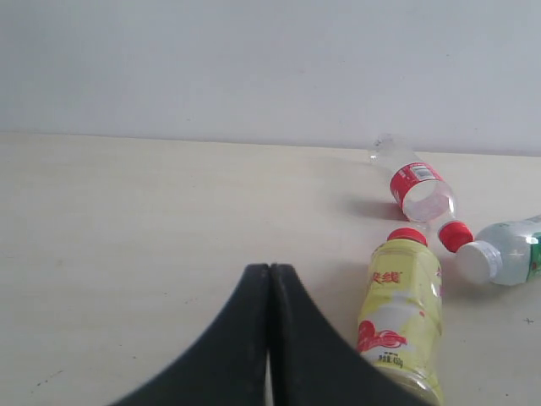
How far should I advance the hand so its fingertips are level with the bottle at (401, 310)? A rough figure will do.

Approximately 16 cm.

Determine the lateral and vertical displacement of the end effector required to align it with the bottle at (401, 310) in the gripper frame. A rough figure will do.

Shift it 10 cm right and 13 cm down.

